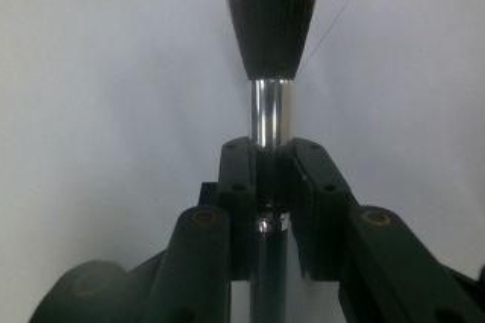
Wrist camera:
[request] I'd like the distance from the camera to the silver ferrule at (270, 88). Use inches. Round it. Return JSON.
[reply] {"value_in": 4}
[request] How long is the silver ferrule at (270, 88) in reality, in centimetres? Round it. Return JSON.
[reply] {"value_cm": 2}
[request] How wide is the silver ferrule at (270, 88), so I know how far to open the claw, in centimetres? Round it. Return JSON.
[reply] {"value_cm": 1}
